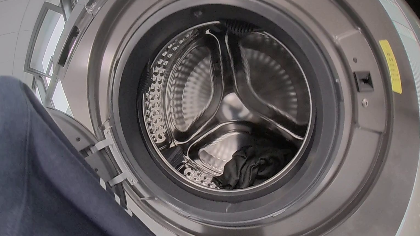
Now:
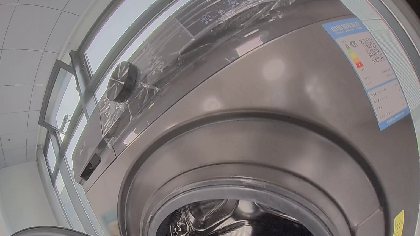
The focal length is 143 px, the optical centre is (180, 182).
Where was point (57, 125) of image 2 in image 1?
[43, 69]
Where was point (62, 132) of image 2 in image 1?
[48, 76]
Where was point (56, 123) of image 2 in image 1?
[42, 67]
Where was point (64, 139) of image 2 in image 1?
[50, 83]
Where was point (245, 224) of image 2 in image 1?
[230, 130]
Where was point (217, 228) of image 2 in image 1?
[201, 138]
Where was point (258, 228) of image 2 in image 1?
[244, 137]
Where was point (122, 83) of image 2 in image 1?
out of view
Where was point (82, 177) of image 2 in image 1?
[60, 64]
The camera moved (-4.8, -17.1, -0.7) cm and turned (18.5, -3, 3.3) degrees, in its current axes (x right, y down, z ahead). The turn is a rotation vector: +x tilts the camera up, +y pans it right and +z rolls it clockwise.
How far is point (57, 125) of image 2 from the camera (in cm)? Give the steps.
In image 1: (43, 69)
Lens distortion: too large to triangulate
Depth by eye ≈ 208.5 cm
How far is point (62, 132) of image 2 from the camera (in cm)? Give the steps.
In image 1: (48, 76)
Lens distortion: too large to triangulate
Depth by eye ≈ 188.4 cm
